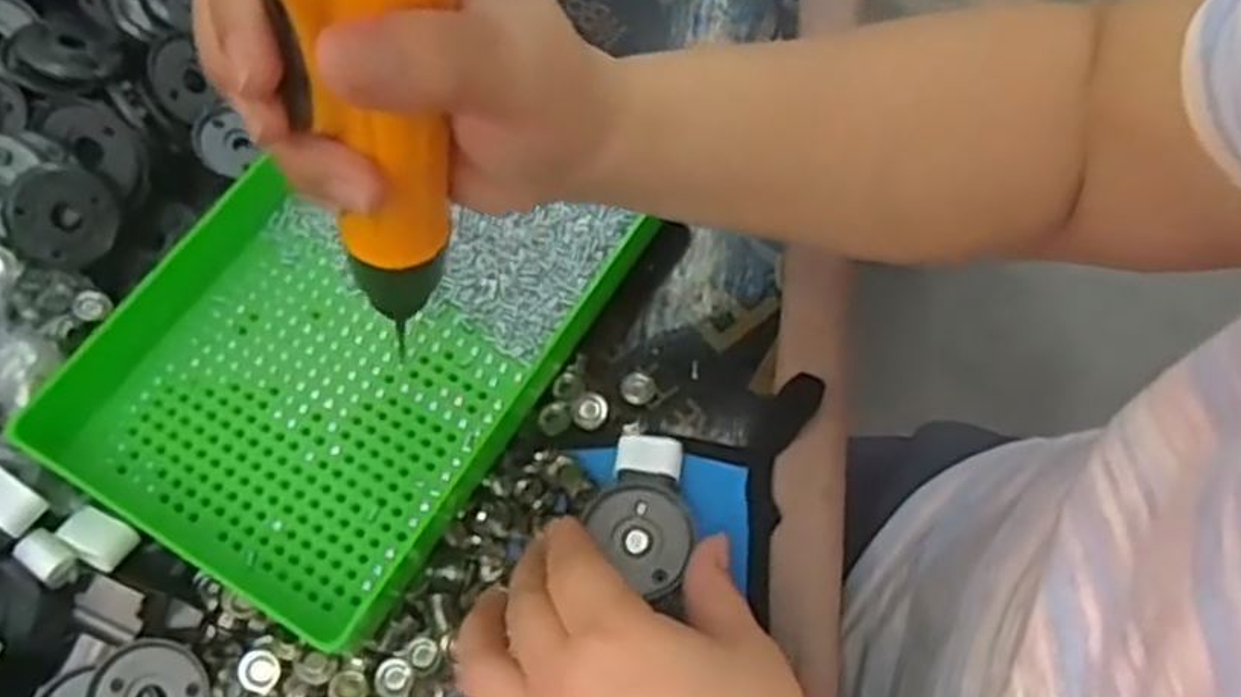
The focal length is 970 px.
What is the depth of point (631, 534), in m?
0.354
